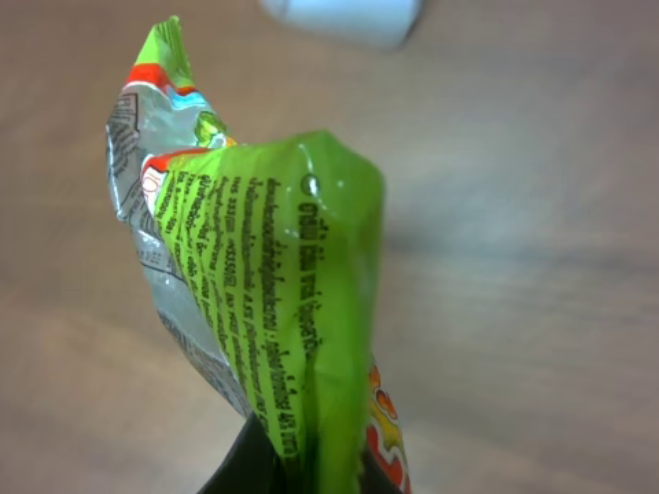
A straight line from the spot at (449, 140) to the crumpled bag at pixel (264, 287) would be 22 cm long.
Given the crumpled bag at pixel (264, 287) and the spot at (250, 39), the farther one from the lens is the spot at (250, 39).
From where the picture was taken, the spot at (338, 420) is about 6 cm away.
